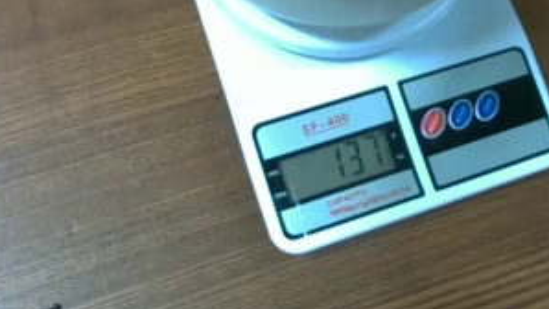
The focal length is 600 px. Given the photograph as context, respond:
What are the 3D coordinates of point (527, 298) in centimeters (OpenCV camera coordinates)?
(12.2, 7.0, 27.6)

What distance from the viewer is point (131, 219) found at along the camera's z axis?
29.3cm

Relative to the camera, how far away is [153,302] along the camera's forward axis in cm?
28.3

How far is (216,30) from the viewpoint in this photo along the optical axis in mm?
292

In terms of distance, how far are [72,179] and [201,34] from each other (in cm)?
9.5

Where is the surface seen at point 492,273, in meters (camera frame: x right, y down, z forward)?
(0.106, 0.058, 0.280)

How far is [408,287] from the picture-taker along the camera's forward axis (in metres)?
0.28

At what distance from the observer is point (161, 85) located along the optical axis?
1.017 feet

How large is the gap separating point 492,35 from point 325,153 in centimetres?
10.4

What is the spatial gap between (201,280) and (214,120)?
7.8 centimetres

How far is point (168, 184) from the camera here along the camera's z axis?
0.974 feet

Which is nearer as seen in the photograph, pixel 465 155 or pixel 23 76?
pixel 465 155

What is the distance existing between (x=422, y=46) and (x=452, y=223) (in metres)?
0.09

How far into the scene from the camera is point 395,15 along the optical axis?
23.9cm

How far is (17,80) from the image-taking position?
1.028 ft

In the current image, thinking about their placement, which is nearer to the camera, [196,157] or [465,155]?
[465,155]

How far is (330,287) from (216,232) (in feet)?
0.20

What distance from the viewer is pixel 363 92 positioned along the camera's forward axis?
0.28m

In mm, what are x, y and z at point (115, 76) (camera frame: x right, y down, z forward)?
(-78, -39, 312)

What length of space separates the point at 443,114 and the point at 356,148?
1.79 inches
